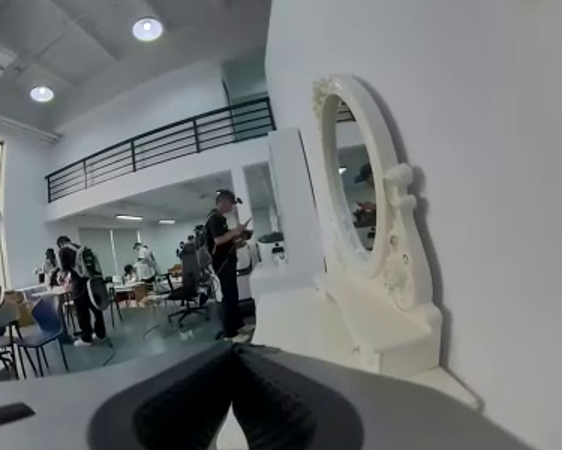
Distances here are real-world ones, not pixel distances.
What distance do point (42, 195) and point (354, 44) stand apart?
7.153 m

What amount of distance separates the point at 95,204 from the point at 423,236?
5645 millimetres

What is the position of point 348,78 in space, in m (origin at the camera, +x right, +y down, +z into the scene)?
(0.208, -0.416, 0.597)

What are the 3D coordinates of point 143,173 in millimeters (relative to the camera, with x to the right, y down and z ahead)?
(-2763, -1090, 3983)

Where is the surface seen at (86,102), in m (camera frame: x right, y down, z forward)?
(-4.711, -3.193, 3.951)

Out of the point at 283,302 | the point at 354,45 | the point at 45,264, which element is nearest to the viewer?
the point at 354,45

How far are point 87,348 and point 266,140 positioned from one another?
13.935ft

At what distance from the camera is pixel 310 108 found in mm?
1289

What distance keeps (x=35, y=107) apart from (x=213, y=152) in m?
5.407

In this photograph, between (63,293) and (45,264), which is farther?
(45,264)

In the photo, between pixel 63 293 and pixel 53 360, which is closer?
pixel 53 360

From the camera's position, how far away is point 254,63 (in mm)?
4525

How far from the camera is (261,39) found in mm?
4043

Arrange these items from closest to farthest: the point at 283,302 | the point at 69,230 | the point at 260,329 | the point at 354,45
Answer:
the point at 354,45
the point at 260,329
the point at 283,302
the point at 69,230

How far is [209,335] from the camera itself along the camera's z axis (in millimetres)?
2447

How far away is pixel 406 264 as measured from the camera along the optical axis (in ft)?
1.574

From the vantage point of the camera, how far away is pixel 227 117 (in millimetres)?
4050

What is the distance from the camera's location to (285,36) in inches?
53.21

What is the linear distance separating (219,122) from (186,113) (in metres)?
0.782

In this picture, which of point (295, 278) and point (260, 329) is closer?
point (260, 329)

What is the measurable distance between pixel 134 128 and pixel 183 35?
2414mm

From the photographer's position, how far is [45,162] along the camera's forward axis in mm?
3976

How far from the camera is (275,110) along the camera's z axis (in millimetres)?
3439
